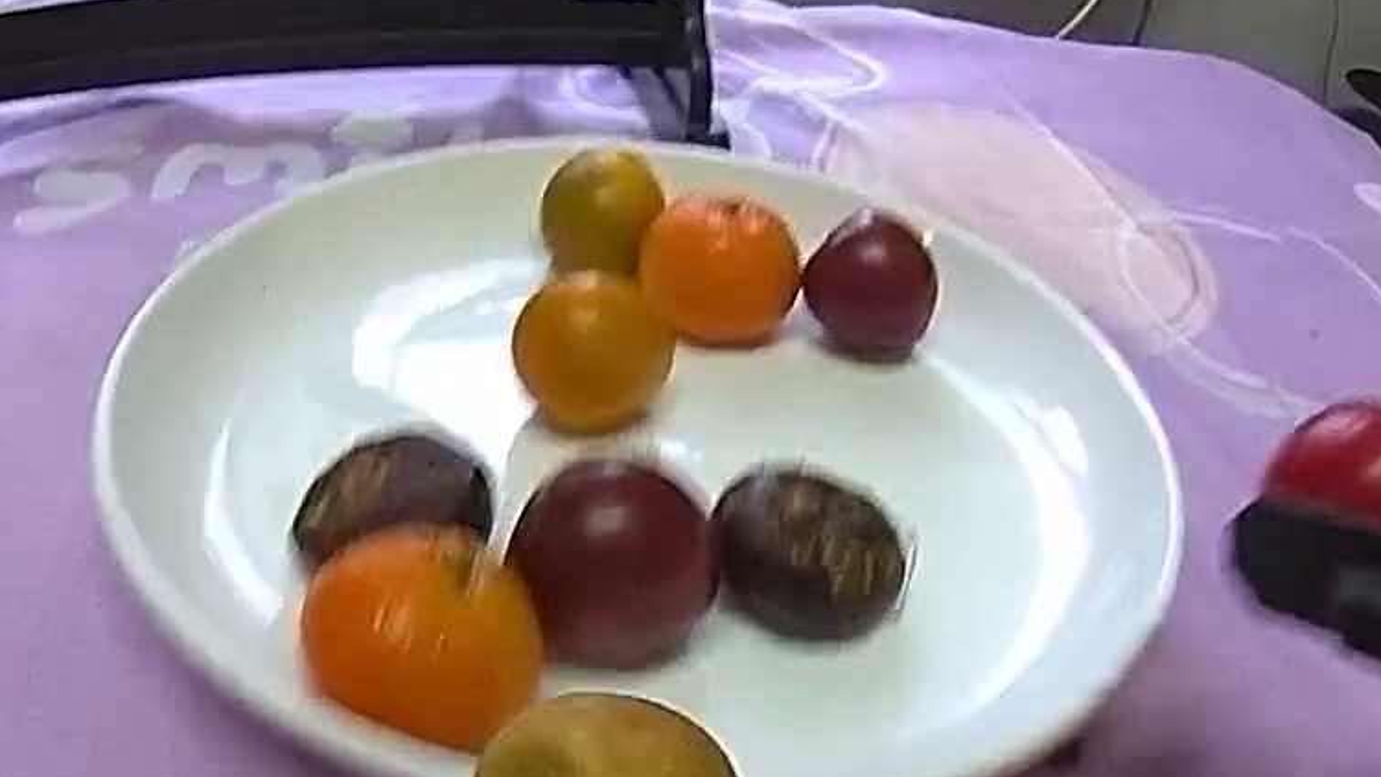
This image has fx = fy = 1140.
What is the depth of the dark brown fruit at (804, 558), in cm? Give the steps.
Physical size ≈ 3.4 cm
Endpoints: (773, 630), (838, 483)
Apparent size = √((838 - 773)² + (630 - 483)²) = 161 px
Depth = focal length × physical size / apparent size = 1140 × 3.4 / 161 = 24.1 cm
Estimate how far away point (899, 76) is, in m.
0.476
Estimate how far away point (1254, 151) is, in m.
0.471
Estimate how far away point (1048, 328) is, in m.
0.297
